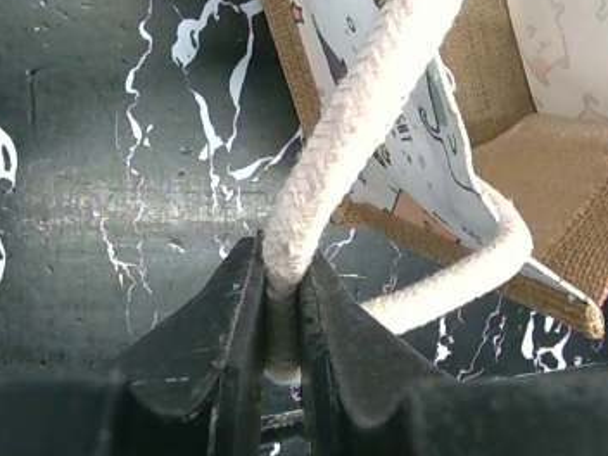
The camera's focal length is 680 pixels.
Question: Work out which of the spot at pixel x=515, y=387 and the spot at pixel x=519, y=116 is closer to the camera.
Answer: The spot at pixel x=515, y=387

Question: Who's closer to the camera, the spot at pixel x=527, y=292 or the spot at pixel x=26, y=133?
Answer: The spot at pixel x=527, y=292

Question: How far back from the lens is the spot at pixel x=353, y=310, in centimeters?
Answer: About 10.2 centimeters

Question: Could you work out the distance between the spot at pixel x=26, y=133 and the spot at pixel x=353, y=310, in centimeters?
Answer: About 21.0 centimeters

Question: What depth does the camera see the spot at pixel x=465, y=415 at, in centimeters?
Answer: About 3.4 centimeters

